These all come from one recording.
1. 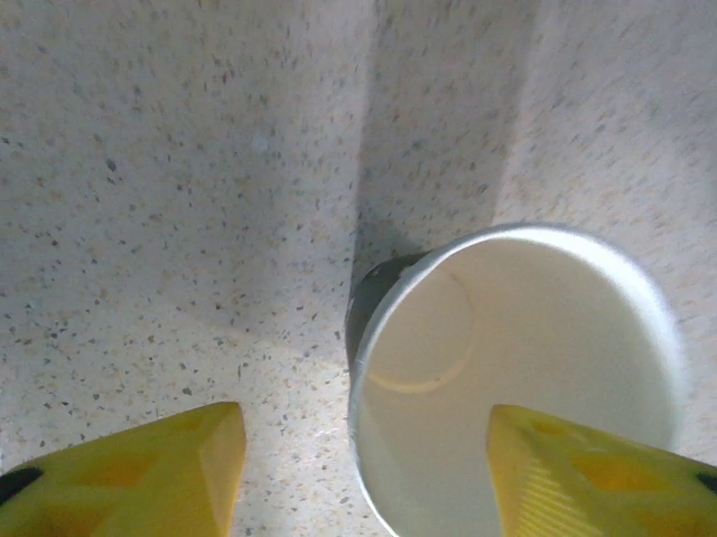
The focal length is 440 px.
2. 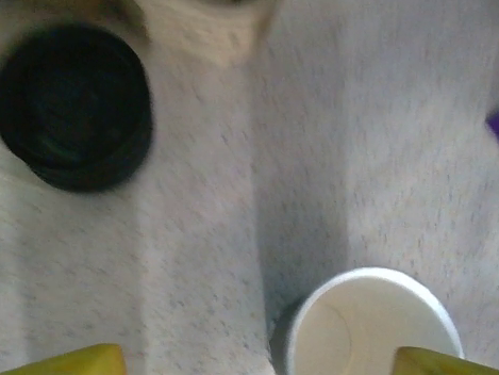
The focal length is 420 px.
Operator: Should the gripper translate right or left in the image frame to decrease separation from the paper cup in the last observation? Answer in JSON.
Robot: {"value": "right"}
